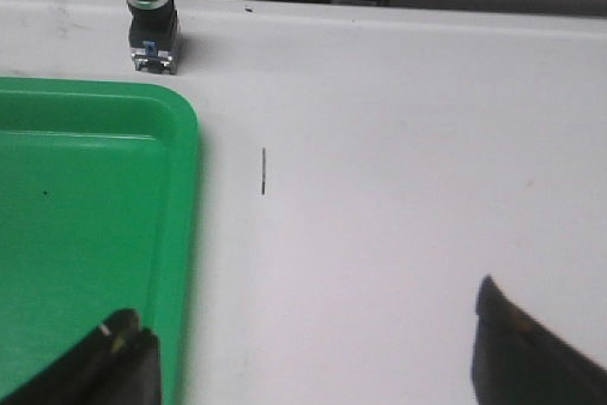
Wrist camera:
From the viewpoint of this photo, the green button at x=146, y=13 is 39.0 cm away.
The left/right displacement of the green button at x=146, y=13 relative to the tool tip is 10.7 cm to the left.
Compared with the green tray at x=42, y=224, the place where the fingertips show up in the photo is lower.
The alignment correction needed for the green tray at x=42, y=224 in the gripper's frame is 16.1 cm to the left and 7.7 cm down.
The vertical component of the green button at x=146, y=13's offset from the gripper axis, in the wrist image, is 4.0 cm up.
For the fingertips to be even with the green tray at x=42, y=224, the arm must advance 22.9 cm.
